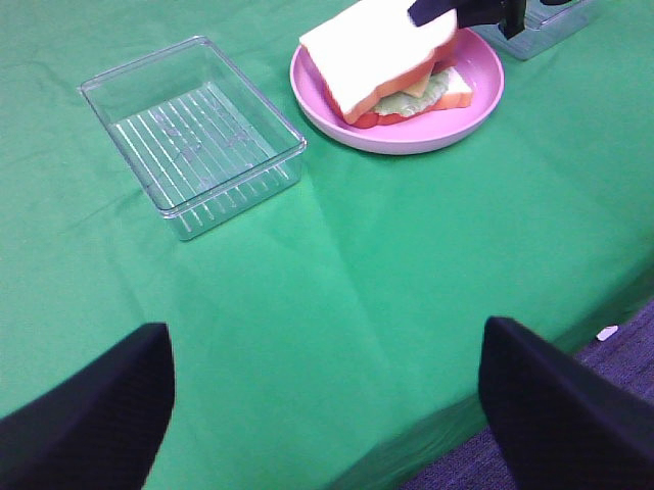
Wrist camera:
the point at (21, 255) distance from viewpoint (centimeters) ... 42
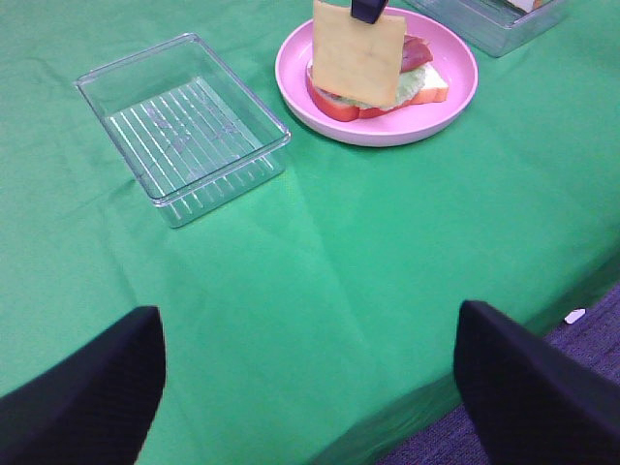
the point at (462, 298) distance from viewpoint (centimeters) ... 38
